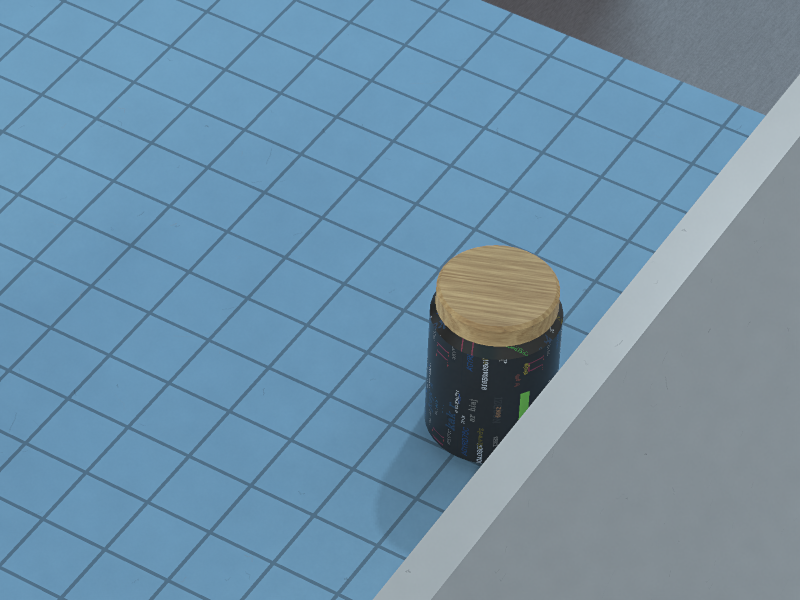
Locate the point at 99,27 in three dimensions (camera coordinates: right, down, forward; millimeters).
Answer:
(-187, -170, 2120)

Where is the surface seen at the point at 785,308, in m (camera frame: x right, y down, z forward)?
(0.192, 0.004, 1.699)

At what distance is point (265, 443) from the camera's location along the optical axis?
187.1 cm

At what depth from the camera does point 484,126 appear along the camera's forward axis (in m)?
2.064

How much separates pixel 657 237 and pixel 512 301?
0.219 meters

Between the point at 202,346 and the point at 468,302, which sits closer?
the point at 468,302

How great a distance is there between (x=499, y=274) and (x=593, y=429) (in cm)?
33.2

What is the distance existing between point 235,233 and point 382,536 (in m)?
0.249

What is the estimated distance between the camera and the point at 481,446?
6.061ft

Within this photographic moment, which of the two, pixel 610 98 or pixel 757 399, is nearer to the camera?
pixel 757 399

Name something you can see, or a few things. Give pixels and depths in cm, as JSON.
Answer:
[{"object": "jar", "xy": [489, 346], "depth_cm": 180.0}]

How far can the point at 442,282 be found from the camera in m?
1.812

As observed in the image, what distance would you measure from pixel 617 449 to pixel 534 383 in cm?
28.6

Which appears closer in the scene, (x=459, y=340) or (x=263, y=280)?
(x=459, y=340)

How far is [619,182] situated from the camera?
203.2 centimetres

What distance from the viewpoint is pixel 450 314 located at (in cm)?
179.8

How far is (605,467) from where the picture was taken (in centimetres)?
153.4

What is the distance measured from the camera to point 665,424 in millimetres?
1592
